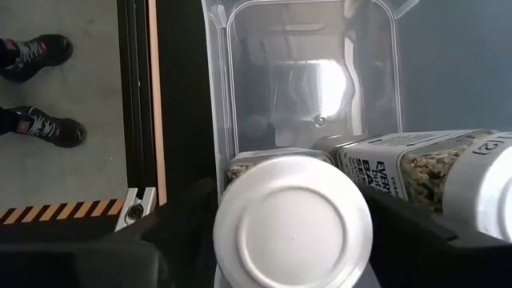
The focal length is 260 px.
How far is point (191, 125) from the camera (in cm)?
18.7
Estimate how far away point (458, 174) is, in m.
0.09
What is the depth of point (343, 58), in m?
0.19
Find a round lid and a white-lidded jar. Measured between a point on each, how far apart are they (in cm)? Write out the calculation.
Round lid: at (239, 199), depth ≈ 7.4 cm
White-lidded jar: at (292, 228), depth ≈ 7.2 cm
Difference across the image ≈ 1.6 cm
Depth difference = 7.4 − 7.2 = 0.2 cm
Straight-line distance = √(difference across the image² + depth difference²) = √(1.6² + 0.2²) = 1.6 cm
